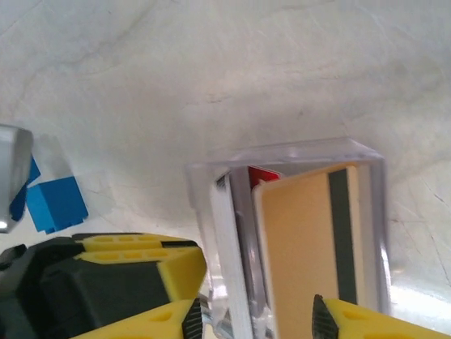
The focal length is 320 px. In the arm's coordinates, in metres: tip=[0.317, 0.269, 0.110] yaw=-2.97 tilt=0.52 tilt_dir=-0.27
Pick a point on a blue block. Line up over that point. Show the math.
Blue block: pixel (56, 204)
Where the gripper would land: (295, 269)
Offset right in the image ~ -0.230 m
Offset up in the image ~ -0.012 m, ignoring height (the point only appears above the landing spot because of the viewpoint)
Image right, in the arm's axes = (cos(yaw), sin(yaw)) = (cos(-2.97), sin(-2.97)) = (-0.985, -0.171)
Image up, in the arm's axes = (-sin(yaw), cos(yaw)) = (0.171, -0.985)
Move = offset right * image right + offset up * image up = -0.230 * (-0.985, -0.171) + (-0.012) * (0.171, -0.985) = (0.224, 0.051) m
Target = tip + move = (0.317, 0.269) + (0.224, 0.051) = (0.541, 0.320) m
Length of the move = sqrt(0.224**2 + 0.051**2) = 0.230 m
Already lined up (within 0.02 m)? 0.230 >= 0.02, so no
